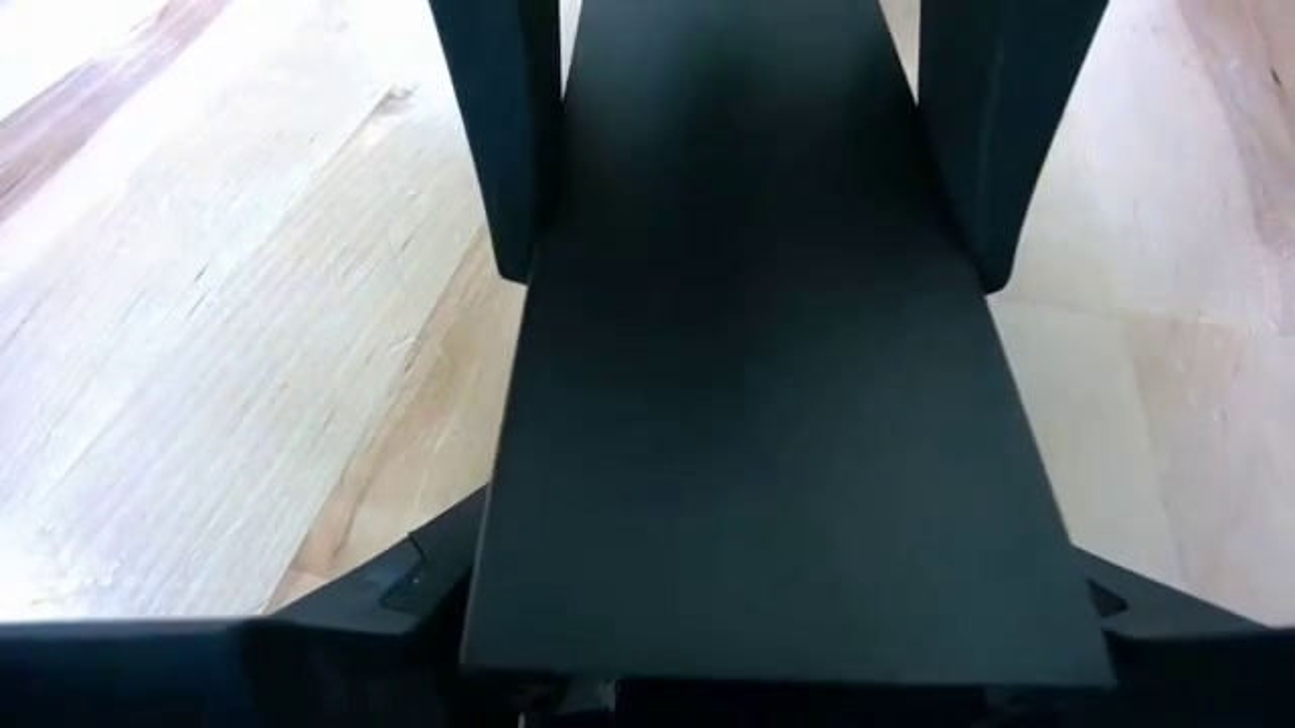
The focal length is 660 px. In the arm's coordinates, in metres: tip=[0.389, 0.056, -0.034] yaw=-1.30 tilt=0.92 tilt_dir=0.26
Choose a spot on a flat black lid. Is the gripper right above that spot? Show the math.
Flat black lid: at (769, 407)
Going straight down, the gripper lands at: (713, 484)
Offset right in the image: about 0.002 m
Offset up in the image: about -0.010 m (as if seen from straight overhead; perspective puts the point's pixel above the landing spot)
Image right, in the arm's axes = (cos(yaw), sin(yaw)) = (cos(-1.30), sin(-1.30)) = (0.267, -0.964)
Image up, in the arm's axes = (-sin(yaw), cos(yaw)) = (0.964, 0.267)
Move = offset right * image right + offset up * image up = 0.002 * (0.267, -0.964) + (-0.010) * (0.964, 0.267) = (-0.009, -0.005) m
Goal = tip + move = (0.389, 0.056) + (-0.009, -0.005) = (0.380, 0.051) m
Length of the move = sqrt((-0.009)^2 + (-0.005)^2) = 0.010 m
Lined up (within 0.02 m)? 0.010 < 0.02, so yes
